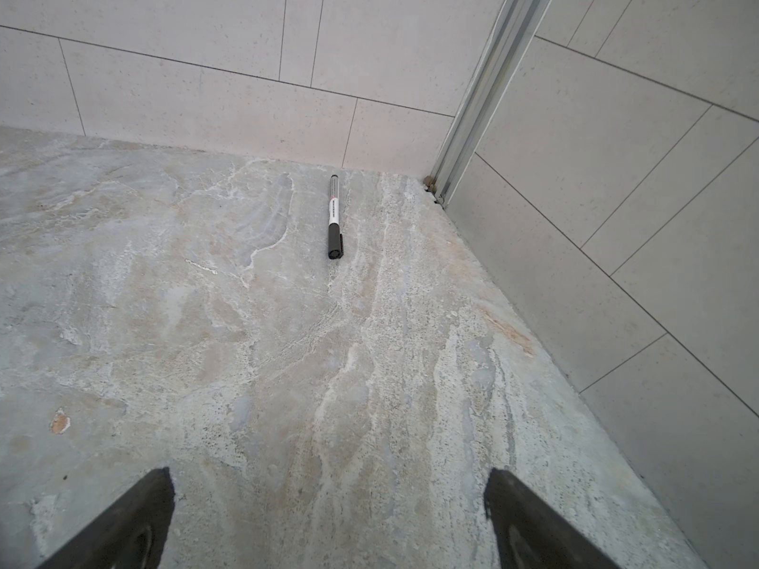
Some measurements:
**Question:** How much does the wrist need to advance for the fingertips to be even with the marker pen at (x=335, y=238)? Roughly is fine.
**Answer:** Something like 222 millimetres.

